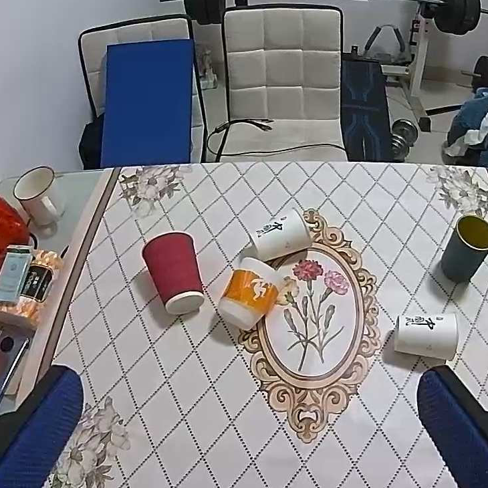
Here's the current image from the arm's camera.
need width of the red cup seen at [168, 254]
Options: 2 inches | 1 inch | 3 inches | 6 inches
3 inches
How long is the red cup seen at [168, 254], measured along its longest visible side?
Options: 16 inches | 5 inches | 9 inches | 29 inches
5 inches
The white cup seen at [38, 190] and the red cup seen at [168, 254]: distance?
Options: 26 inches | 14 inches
14 inches
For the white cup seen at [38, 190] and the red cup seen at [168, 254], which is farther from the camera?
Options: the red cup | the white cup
the white cup
